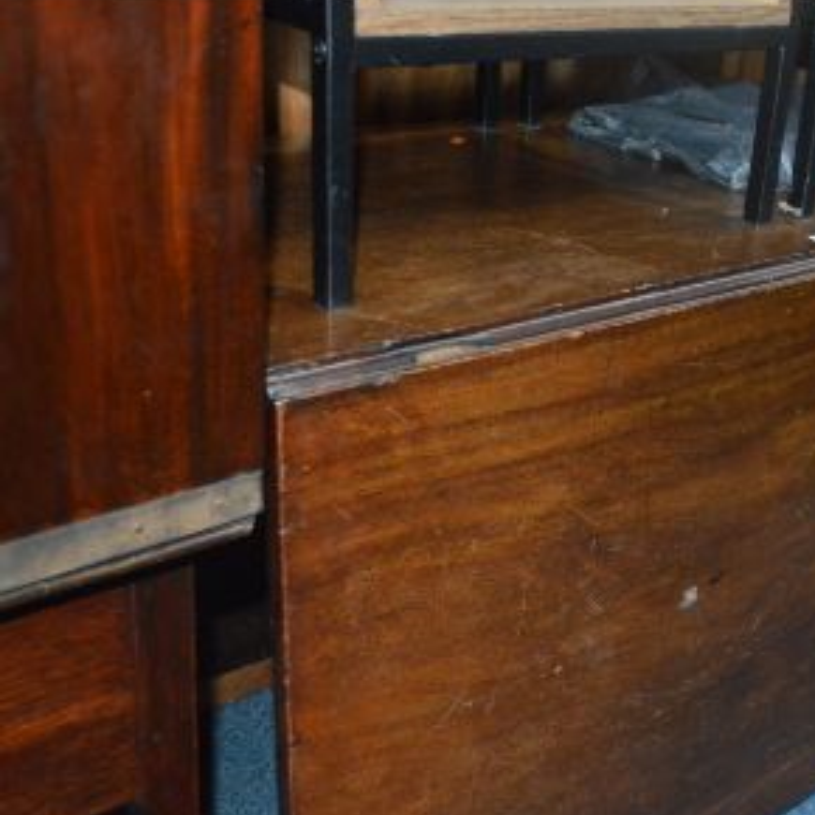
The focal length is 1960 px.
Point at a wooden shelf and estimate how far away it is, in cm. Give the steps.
Pixel: (566, 9)
Edge pixels: (358, 15), (785, 9)
Size in pixels = √((785 − 358)² + (15 − 9)²) = 427 px
True size ≈ 37.0 cm
Depth = focal length × true size ÷ size in pixels = 1960 × 37.0 ÷ 427 = 169.8 cm
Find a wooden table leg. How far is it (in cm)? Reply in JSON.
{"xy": [167, 720], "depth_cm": 157.1}
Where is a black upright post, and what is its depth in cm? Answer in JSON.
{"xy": [333, 147], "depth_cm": 158.7}
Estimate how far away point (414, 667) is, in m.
1.683
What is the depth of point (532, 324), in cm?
168.1
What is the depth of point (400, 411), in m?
1.589
